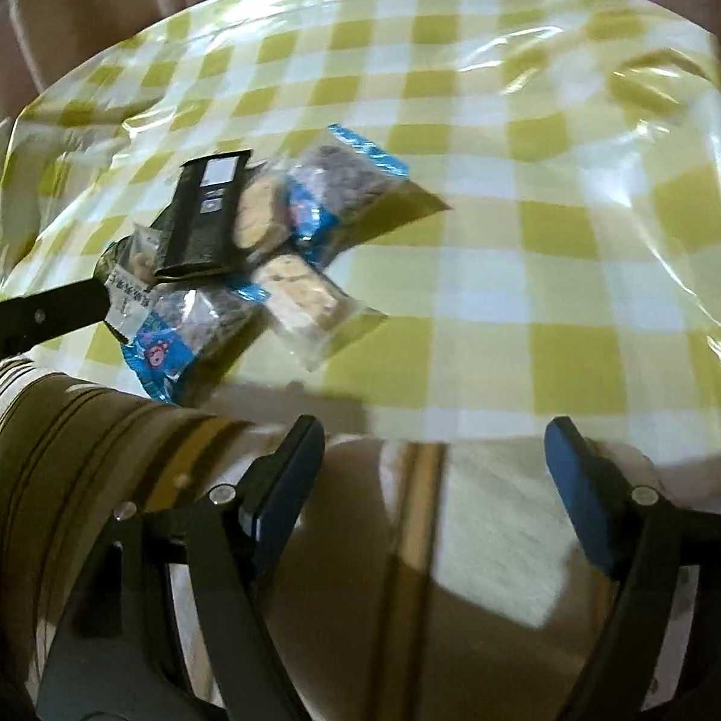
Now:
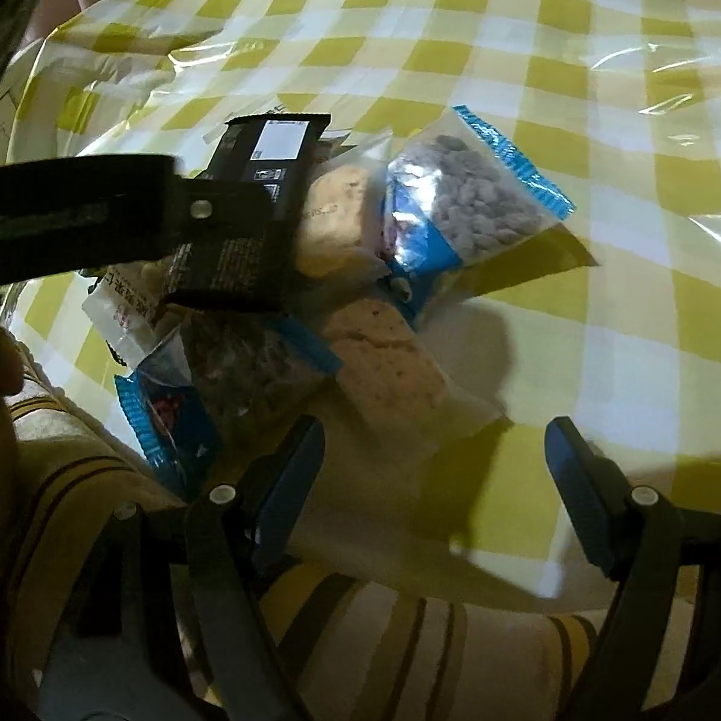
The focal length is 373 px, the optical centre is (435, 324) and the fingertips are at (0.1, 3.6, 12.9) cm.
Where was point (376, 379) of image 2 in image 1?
[290, 300]
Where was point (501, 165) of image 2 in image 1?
[361, 156]
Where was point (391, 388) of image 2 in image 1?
[299, 303]
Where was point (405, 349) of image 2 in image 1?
[306, 279]
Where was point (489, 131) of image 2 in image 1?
[353, 137]
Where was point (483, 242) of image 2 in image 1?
[351, 205]
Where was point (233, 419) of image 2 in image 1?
[202, 343]
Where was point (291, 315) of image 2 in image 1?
[235, 272]
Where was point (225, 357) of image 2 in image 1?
[195, 306]
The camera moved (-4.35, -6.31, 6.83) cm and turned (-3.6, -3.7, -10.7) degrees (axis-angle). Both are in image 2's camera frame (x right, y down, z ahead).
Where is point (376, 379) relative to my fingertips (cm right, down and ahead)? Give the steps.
In image 1: (290, 300)
Lens distortion: small
With the camera's turn undone = (290, 300) rotated by (3.6, 3.7, 10.7) degrees = (325, 253)
Parallax in y = 253 − 379 = -126 px
Pixels from centre = 253 − 324 = -71 px
Depth = (focal length × move down − pixels from centre × move ahead) / parallax = (373 × (-6.31) − (-71) × 6.83) / (-126) = (-2353.63 − (-484.93)) / (-126) = -1868.7 / (-126) = 14.8 cm
Right of the camera = (x − centre x) × depth / focal length = (376 − 435) × 14.8 / 373 = -2.3 cm
Down from the camera = (y − centre y) × depth / focal length = (379 − 324) × 14.8 / 373 = 2.2 cm
From the fingertips = (right, down, depth) − fingertips = (-2.3, 2.2, 14.8) − (0.1, 3.6, 12.9) = (-2.4, -1.4, 1.9) cm
Is that point where the fingertips would close? no
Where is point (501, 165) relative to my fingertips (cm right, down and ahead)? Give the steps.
In image 1: (361, 156)
Lens distortion: too large to triangulate
Estimated depth ≈ 16.2 cm
Right of the camera ≈ 3.1 cm
Down from the camera ≈ -7.5 cm
From the fingertips = (right, down, depth) − fingertips = (3.1, -7.5, 16.2) − (0.1, 3.6, 12.9) = (3.0, -11.1, 3.3) cm
Is that point where the fingertips would close? no
